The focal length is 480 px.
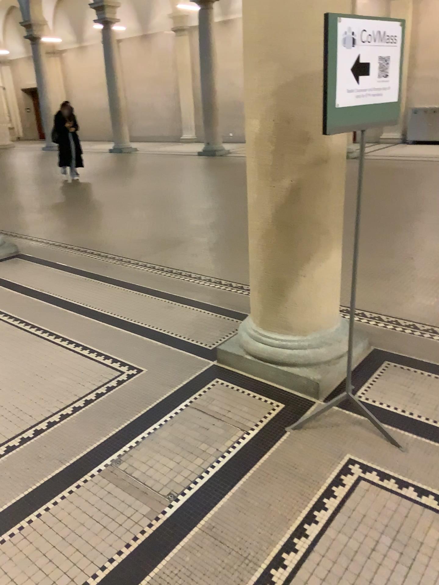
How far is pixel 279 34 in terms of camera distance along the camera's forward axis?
2.26 metres

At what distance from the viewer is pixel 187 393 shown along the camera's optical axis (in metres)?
2.78

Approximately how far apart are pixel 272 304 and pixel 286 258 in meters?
0.30

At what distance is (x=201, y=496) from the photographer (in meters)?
2.04

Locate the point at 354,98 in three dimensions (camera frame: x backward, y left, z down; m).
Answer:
(-1.90, -0.53, -0.74)

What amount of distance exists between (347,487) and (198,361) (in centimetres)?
131

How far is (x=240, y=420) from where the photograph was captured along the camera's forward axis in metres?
2.52

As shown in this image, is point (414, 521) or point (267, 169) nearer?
point (414, 521)

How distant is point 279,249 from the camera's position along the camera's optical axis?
2.64m

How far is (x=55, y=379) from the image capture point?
9.86 feet

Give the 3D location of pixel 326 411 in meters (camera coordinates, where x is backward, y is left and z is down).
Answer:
(-2.52, -0.56, 0.65)

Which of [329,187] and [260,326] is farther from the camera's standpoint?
[260,326]

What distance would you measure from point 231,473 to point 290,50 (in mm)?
1965

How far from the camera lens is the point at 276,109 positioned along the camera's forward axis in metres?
2.38

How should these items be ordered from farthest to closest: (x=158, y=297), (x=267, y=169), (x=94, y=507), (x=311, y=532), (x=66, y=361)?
(x=158, y=297)
(x=66, y=361)
(x=267, y=169)
(x=94, y=507)
(x=311, y=532)

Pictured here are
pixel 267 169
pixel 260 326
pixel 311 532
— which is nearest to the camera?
pixel 311 532

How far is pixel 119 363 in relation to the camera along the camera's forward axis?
3150mm

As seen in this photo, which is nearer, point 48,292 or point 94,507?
point 94,507

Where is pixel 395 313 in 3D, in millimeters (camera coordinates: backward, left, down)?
(-3625, -1324, 202)

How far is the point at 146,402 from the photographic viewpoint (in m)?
2.72

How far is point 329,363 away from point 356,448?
0.60m

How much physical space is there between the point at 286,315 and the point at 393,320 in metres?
1.16

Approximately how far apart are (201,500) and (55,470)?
714 millimetres
